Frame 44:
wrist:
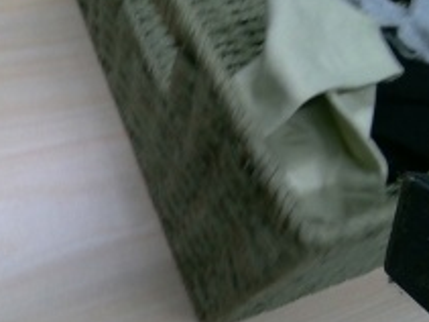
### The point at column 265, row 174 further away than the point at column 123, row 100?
No.

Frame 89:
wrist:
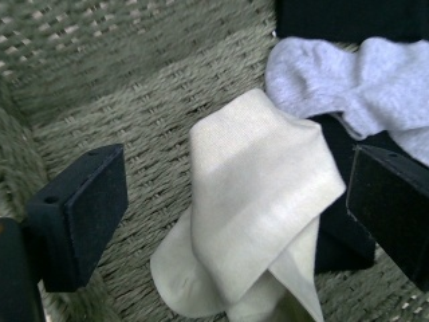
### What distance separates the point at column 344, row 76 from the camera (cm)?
20.1

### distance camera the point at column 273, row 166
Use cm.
15.7

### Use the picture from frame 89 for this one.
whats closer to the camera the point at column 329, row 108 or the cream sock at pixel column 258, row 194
cream sock at pixel column 258, row 194

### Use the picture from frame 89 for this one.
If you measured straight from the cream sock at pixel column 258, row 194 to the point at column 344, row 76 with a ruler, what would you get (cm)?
11.4

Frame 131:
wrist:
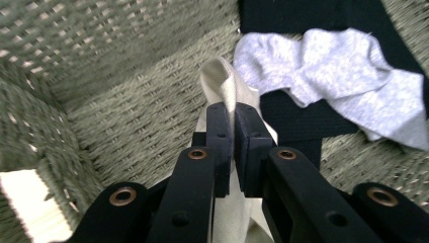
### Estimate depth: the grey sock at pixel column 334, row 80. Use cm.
19.0

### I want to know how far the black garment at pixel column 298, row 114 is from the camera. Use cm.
19.9

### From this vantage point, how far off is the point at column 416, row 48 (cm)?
23.2

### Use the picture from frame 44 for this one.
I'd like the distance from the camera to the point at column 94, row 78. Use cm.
27.9

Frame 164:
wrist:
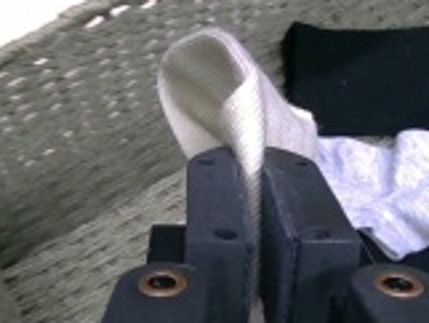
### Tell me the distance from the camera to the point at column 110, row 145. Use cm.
34.8

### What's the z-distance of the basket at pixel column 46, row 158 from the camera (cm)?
32.2

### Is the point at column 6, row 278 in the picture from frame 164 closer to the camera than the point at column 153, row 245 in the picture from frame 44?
No.

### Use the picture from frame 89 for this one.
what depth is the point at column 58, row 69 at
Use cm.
20.2

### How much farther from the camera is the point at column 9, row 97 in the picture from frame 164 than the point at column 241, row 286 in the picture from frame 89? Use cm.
12.3

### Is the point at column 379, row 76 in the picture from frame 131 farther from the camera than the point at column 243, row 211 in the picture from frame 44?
Yes.

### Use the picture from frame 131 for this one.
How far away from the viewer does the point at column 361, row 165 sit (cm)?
21.1

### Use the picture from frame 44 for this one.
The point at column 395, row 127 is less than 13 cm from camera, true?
No.

